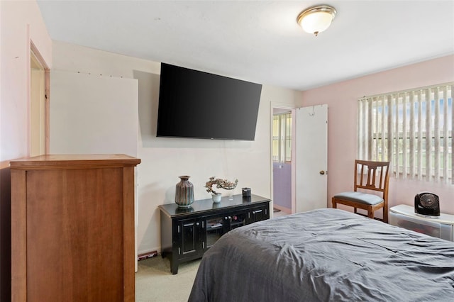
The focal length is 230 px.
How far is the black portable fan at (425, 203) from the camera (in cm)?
268.3
